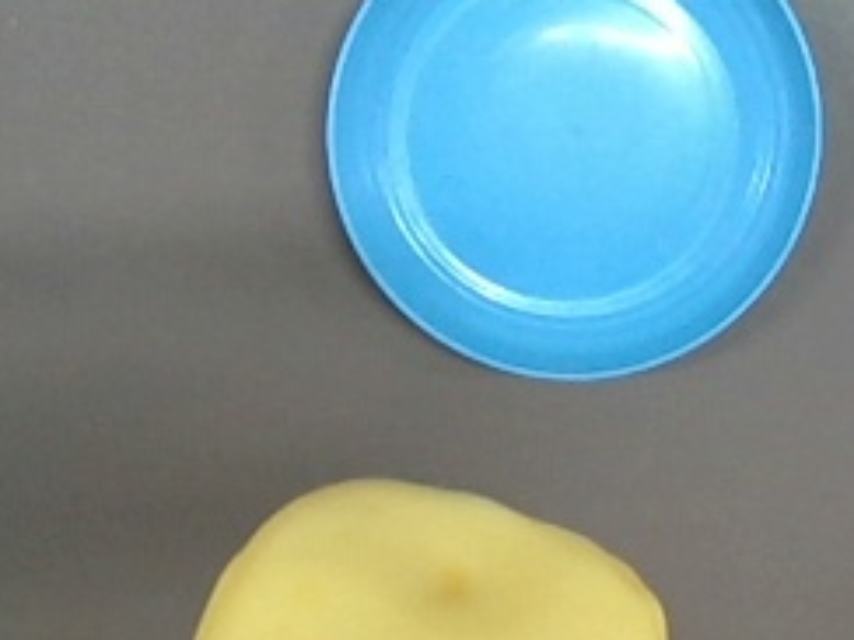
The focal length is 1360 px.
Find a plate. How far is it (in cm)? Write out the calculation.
Position in the image: (572, 99)
Endpoints: (330, 131), (820, 131)
Apparent span = 820 - 330 = 490 px
Actual span: about 19.7 cm
Distance from the camera = focal length * actual span / apparent span = 1360 * 19.7 / 490 = 54.7 cm
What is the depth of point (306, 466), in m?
0.595
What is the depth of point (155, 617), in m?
0.612
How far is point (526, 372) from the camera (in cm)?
56.6
